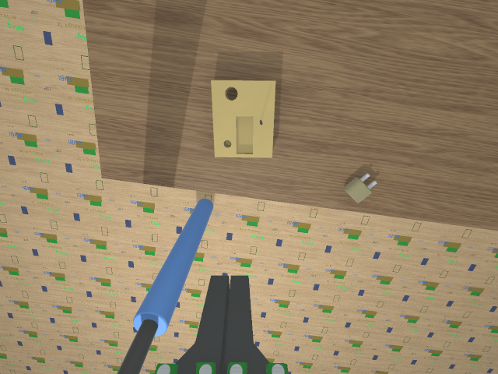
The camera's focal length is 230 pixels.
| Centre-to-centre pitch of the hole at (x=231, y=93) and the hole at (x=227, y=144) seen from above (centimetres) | 8.2 cm |
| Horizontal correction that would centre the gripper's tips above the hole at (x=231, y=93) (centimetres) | 10.7 cm |
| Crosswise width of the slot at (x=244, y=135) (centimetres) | 2.9 cm |
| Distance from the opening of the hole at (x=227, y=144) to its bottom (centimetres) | 2.6 cm |
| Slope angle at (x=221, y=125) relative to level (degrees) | 0° |
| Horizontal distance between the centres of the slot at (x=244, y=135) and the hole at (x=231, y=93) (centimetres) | 7.1 cm |
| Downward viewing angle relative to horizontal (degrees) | 69° |
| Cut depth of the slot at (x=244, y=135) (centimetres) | 1.1 cm |
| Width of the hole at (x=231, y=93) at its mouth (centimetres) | 2.0 cm |
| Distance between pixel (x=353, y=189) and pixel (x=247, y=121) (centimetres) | 23.9 cm |
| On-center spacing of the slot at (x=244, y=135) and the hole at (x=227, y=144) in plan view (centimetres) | 3.3 cm |
